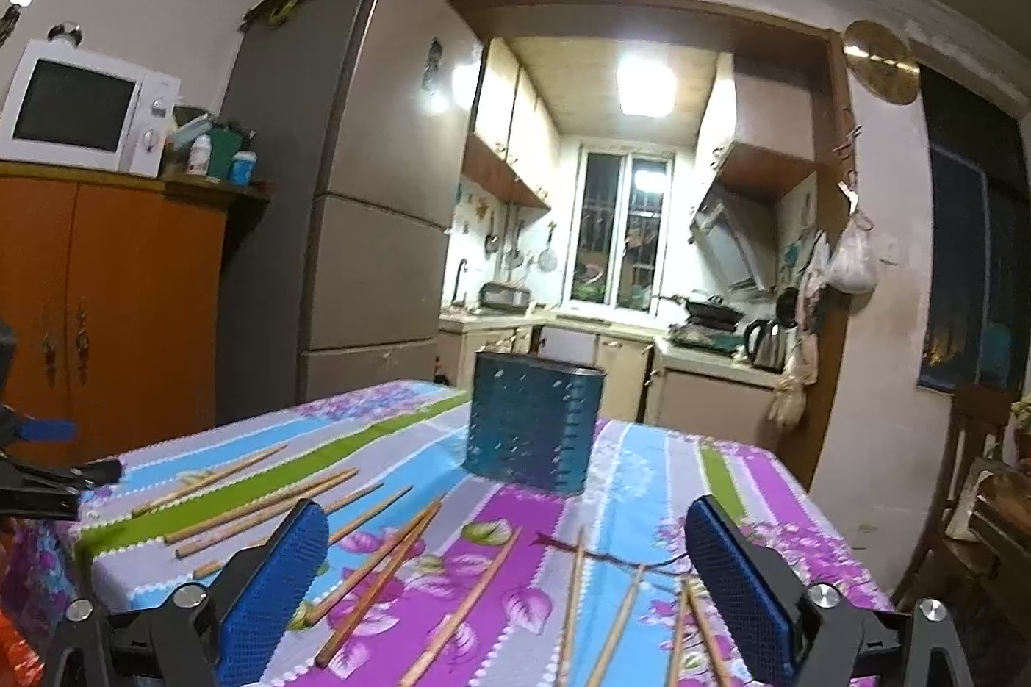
| the pale central chopstick at (458, 616) distance from lens | 26.2 cm |
| the blue perforated metal utensil holder at (532, 417) real width | 13.9 cm |
| the blue perforated metal utensil holder at (532, 417) depth from viewpoint | 48.5 cm |
